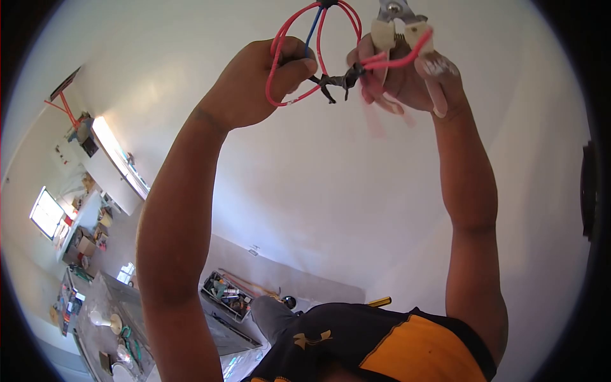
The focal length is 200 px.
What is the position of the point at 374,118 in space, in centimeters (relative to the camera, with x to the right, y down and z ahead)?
(26.9, -25.1, 61.0)

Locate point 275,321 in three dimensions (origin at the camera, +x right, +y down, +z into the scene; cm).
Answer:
(-7.4, 43.5, 54.5)

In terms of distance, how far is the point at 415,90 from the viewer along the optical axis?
170 mm

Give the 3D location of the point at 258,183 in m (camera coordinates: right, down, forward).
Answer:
(-0.250, -0.044, 1.243)

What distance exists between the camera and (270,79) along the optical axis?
139mm

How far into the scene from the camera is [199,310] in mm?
184

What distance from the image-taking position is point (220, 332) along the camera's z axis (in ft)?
4.317

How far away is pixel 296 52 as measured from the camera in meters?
0.160

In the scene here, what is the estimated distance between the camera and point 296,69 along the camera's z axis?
15.6 cm

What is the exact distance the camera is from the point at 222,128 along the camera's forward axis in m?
0.160

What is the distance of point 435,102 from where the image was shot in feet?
0.468

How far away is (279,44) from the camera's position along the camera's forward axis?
0.129 m
